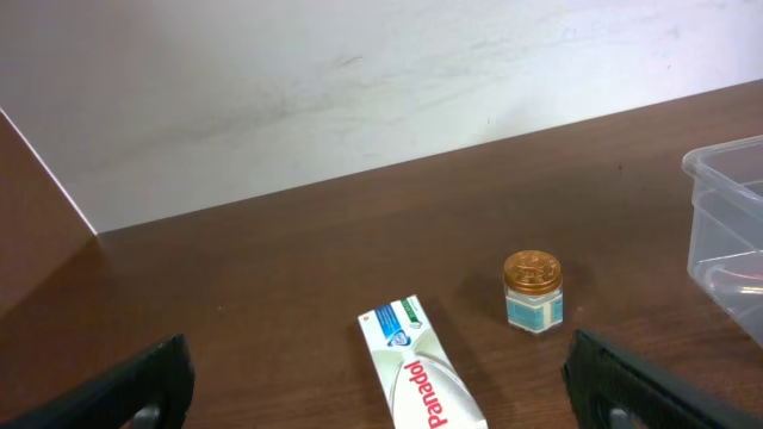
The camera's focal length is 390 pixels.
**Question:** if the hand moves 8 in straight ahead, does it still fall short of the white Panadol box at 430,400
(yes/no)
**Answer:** No

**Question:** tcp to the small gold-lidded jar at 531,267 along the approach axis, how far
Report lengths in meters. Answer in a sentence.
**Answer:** The approach-axis offset between the TCP and the small gold-lidded jar at 531,267 is 0.163 m.

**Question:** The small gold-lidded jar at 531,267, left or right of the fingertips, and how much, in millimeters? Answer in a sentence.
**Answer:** Lining my fingers up with the small gold-lidded jar at 531,267 takes a sideways move of 107 mm right.

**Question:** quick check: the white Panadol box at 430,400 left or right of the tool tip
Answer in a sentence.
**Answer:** To reach the white Panadol box at 430,400, the hand has to go right.

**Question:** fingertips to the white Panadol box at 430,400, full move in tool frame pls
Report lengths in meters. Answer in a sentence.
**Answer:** Using the gripper's own axes, the move from the fingertips to the white Panadol box at 430,400 is 0.030 m right, 0.131 m down and 0.090 m forward.

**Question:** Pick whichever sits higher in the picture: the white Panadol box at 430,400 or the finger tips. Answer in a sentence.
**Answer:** In the picture, the finger tips appear higher than the white Panadol box at 430,400.

